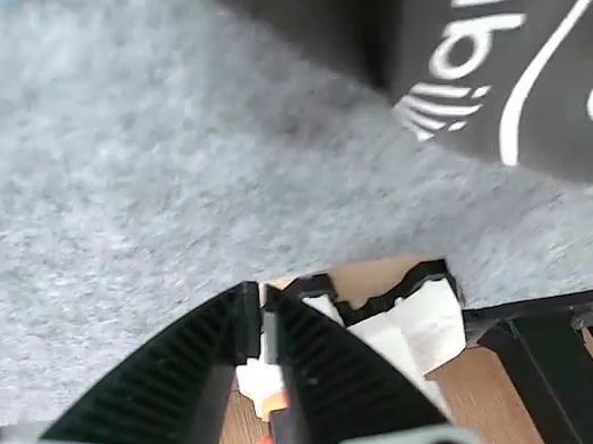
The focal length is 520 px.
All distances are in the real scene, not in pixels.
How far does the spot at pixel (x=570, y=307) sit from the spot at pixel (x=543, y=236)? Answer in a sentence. distance from the spot at pixel (x=543, y=236) to the spot at pixel (x=570, y=307) is roughly 8.9 centimetres
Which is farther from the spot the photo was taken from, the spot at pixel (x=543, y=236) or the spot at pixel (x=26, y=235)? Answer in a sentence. For the spot at pixel (x=543, y=236) versus the spot at pixel (x=26, y=235), the deeper object is the spot at pixel (x=543, y=236).
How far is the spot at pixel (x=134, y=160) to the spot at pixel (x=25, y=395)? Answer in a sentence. The Euclidean distance from the spot at pixel (x=134, y=160) to the spot at pixel (x=25, y=395) measures 13.7 centimetres.
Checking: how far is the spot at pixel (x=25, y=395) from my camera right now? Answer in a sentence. From the lens, the spot at pixel (x=25, y=395) is about 21.0 centimetres away.
